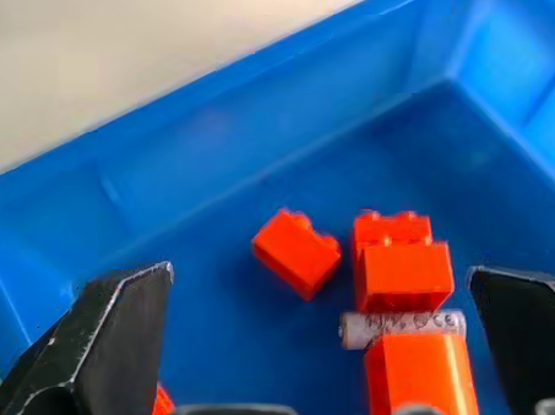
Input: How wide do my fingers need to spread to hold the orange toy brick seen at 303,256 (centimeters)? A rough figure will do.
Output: 2 centimeters
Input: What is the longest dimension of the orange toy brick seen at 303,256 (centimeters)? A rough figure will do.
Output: 3 centimeters
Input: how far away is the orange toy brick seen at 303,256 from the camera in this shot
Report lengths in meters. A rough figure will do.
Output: 0.19 meters
